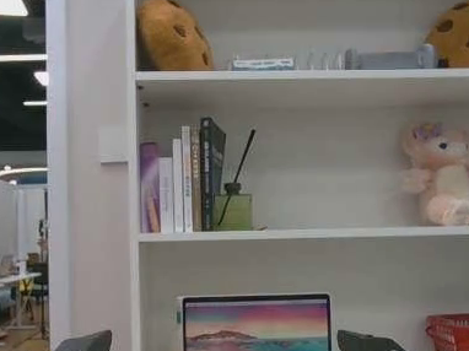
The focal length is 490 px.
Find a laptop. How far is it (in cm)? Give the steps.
Location: (238, 338)
Opposite edges: (183, 337), (329, 337)
Apparent span = 329 - 183 = 146 px
True span ≈ 29.3 cm
Depth = focal length · true span / apparent span = 490 · 29.3 / 146 = 98.3 cm
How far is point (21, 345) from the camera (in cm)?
489.9
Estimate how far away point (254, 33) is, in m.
1.28
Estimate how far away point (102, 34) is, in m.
1.28
